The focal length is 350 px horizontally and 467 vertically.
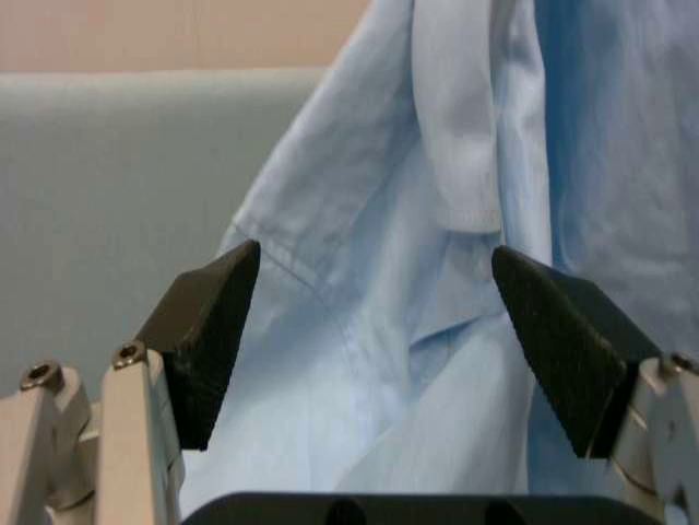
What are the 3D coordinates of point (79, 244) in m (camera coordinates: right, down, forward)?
(-0.334, -0.019, 0.437)

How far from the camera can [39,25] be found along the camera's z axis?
476 millimetres

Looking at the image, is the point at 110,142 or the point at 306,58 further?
the point at 306,58

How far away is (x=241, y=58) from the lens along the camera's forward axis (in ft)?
2.00

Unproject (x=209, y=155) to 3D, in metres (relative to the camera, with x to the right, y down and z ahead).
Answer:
(-0.195, -0.115, 0.498)

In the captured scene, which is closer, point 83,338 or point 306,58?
point 83,338

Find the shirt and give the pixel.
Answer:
(437, 275)

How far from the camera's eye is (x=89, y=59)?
0.51 m

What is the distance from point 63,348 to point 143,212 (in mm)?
158

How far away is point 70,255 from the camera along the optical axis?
434 millimetres

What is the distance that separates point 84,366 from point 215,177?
250mm

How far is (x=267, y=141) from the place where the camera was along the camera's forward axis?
533mm

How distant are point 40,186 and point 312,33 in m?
0.46

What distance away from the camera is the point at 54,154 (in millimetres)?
418

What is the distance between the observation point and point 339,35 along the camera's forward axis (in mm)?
664

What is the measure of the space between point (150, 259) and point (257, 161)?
0.591ft

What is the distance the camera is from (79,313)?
0.45 meters
